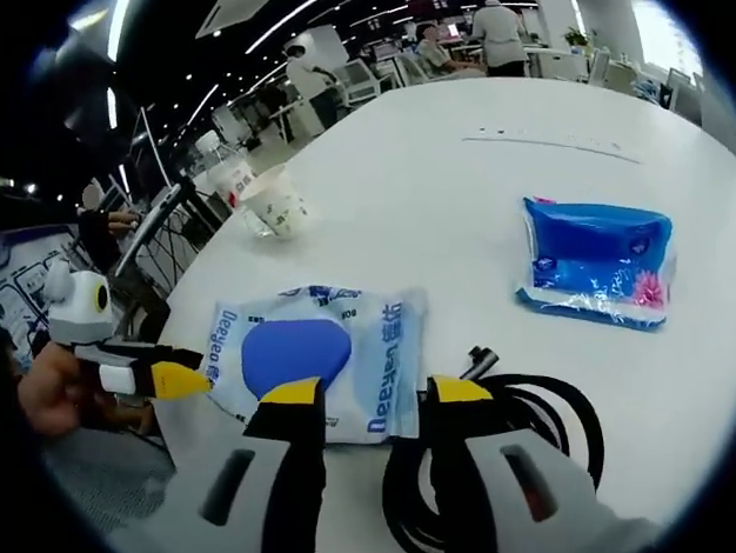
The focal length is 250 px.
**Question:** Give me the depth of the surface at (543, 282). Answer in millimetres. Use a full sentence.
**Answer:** Measured from the camera, the surface at (543, 282) is 133 mm away.

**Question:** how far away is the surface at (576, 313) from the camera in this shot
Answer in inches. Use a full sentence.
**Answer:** The z-distance from the camera to the surface at (576, 313) is 4.5 in.

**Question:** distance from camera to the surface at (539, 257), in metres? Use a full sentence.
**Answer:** Looking through the camera, the surface at (539, 257) is about 0.143 m away.

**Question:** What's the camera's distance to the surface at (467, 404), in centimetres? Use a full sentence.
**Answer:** From the viewpoint of this photo, the surface at (467, 404) is 8.7 cm away.

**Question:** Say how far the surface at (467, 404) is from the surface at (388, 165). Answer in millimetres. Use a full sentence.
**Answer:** The 3D distance between the surface at (467, 404) and the surface at (388, 165) comes to 319 mm.

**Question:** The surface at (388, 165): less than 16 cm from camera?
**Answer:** no

